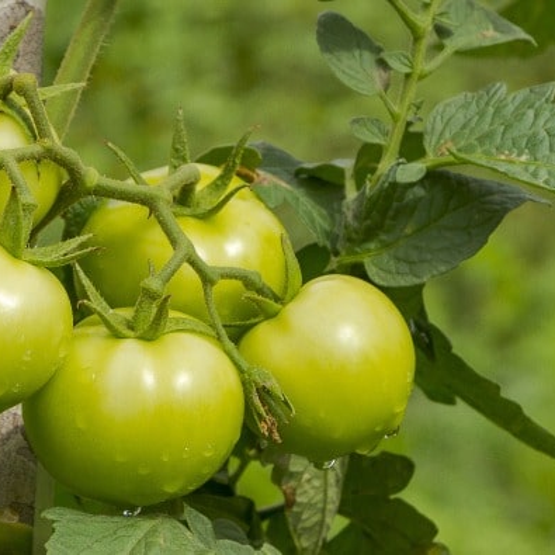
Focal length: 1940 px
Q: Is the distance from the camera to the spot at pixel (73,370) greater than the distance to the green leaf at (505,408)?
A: nope
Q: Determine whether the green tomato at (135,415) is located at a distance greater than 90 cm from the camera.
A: nope
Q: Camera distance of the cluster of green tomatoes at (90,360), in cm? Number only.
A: 59.4
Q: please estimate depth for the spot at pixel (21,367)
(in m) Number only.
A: 0.574
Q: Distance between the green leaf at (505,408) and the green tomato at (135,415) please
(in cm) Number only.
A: 18.3
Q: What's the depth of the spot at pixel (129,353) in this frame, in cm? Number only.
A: 59.4
